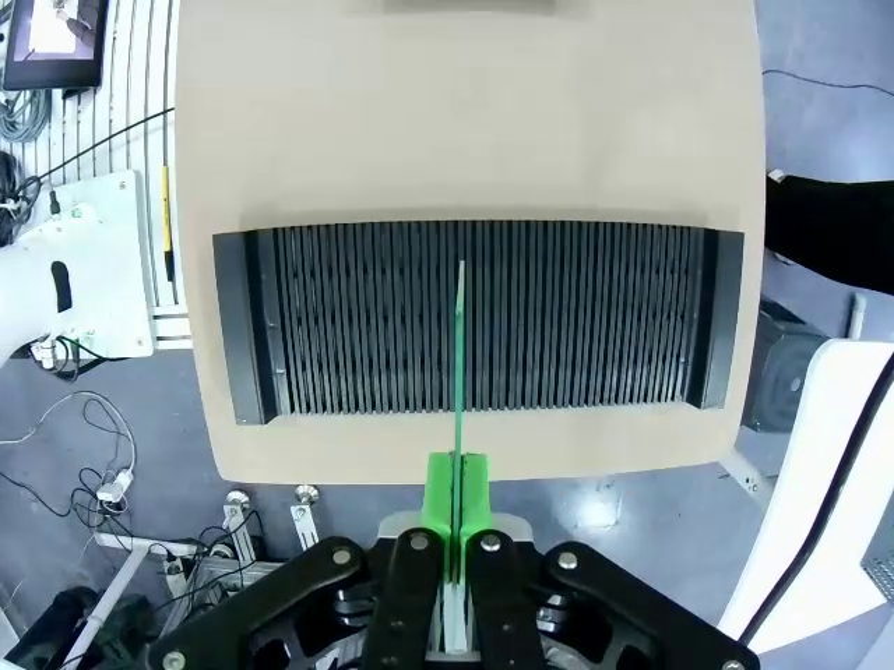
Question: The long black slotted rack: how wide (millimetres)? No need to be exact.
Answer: 177

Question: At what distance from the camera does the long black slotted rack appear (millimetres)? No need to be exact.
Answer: 444

